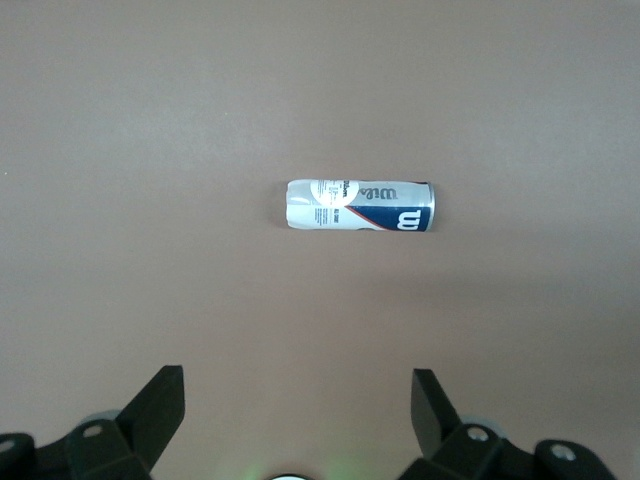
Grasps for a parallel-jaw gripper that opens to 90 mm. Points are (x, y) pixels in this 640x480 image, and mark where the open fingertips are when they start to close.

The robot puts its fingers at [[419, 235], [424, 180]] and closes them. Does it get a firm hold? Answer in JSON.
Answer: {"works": false, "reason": "off_balance"}

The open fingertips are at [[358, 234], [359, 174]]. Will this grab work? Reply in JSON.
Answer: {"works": true}

